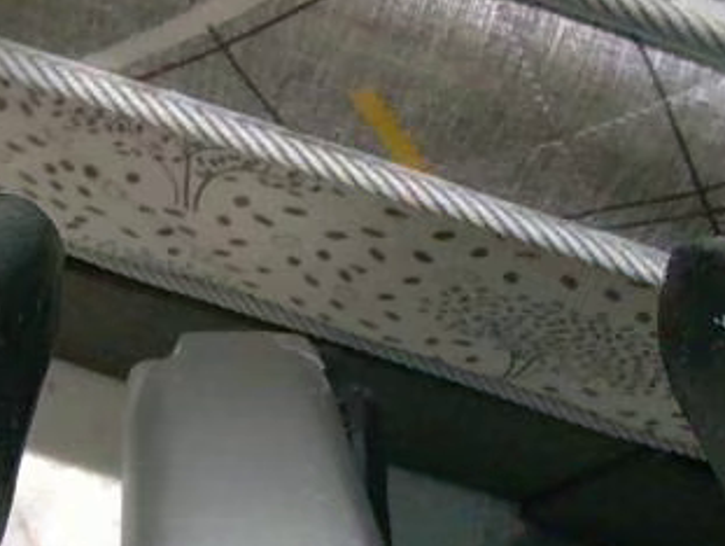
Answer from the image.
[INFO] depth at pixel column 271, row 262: 35.8 cm.
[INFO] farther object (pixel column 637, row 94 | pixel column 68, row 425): Pixel column 68, row 425.
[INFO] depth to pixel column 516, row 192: 28.5 cm.
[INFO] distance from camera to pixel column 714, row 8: 26.1 cm.
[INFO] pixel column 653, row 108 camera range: 25.9 cm.
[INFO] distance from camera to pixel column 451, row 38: 25.4 cm.
